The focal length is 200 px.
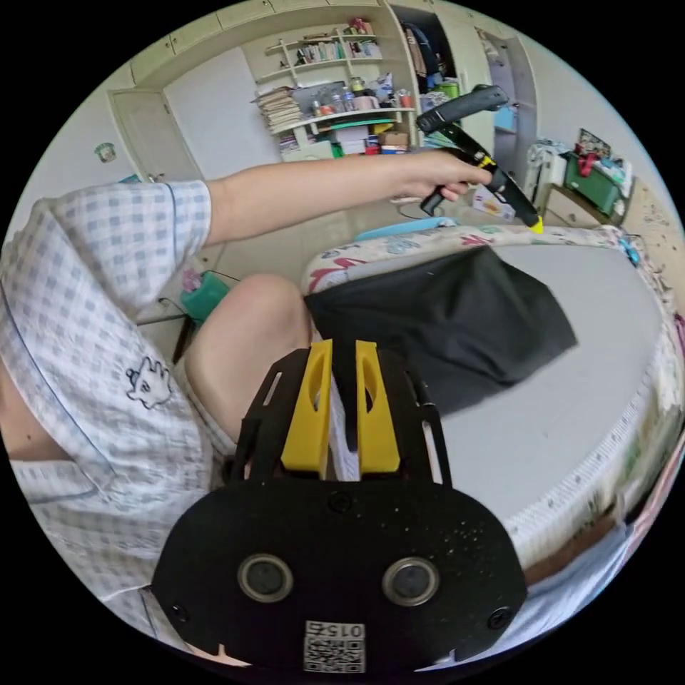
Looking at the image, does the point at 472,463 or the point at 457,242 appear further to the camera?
the point at 457,242

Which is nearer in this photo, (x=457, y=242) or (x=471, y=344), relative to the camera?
(x=471, y=344)

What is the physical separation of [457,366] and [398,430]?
0.204m

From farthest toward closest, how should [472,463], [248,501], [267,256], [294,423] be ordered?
[267,256] → [472,463] → [294,423] → [248,501]

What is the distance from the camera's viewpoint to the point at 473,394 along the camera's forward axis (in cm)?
20.8

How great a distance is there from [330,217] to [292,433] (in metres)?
2.003

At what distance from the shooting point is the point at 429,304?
0.280 m

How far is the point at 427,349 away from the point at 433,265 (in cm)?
16.4

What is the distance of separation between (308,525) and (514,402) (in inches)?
10.67

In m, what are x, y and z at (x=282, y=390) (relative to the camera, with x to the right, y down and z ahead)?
(-0.025, 0.019, 0.084)

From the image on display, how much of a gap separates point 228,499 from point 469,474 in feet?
0.776

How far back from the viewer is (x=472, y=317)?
256 millimetres

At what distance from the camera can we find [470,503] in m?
0.040

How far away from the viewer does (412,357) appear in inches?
9.79

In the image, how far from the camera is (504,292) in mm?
264

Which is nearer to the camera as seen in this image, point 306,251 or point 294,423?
point 294,423

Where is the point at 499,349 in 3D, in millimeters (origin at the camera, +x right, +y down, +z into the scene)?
(215, 5, 225)

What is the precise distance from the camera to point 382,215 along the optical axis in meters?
1.489

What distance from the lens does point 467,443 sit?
185 mm

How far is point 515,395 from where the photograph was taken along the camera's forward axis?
192 mm

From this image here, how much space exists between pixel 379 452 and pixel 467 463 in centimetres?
19.5

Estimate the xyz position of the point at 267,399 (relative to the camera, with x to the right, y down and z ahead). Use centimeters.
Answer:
(-3.1, 2.3, 8.0)

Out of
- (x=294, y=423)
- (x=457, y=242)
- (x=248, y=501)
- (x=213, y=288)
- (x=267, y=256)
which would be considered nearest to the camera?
(x=248, y=501)
